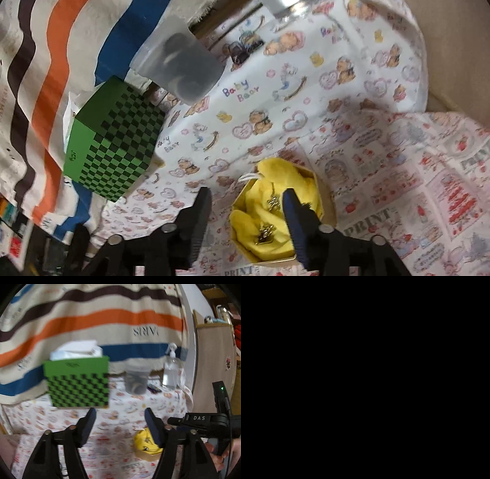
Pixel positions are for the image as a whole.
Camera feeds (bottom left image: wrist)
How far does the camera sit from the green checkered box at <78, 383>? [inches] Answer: 8.4 in
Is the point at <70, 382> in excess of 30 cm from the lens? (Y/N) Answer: N
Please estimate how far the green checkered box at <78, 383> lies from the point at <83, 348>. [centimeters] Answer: 9.5 cm
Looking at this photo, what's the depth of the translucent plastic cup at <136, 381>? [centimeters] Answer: 30.9 cm
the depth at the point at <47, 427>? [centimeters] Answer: 25.1 cm
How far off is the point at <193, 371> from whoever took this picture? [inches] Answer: 13.9 in
